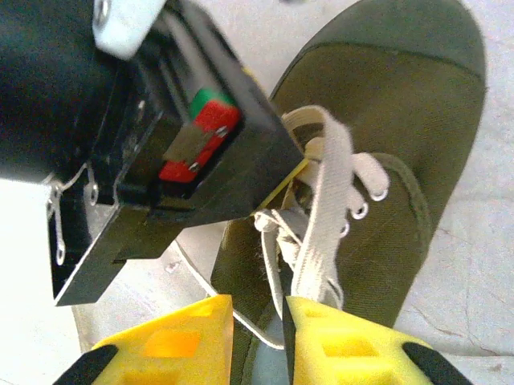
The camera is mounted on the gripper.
The gripper must shift which way to line up with the shoe, left or right?

Right

Give me the range from the camera to the shoe. (in mm)

147 mm

What is the vertical displacement of the shoe from the gripper axis in the gripper frame? (in mm)

59 mm up

